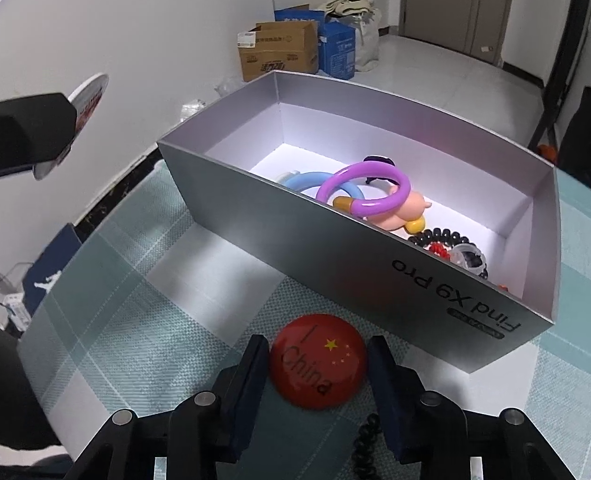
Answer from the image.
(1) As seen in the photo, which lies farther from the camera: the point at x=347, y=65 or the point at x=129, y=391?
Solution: point at x=347, y=65
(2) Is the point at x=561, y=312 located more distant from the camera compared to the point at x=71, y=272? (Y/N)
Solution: N
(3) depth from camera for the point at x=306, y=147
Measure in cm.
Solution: 20.5
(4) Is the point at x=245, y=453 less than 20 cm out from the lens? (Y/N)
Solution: Y
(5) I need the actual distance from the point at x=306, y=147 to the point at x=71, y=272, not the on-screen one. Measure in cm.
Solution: 19.8
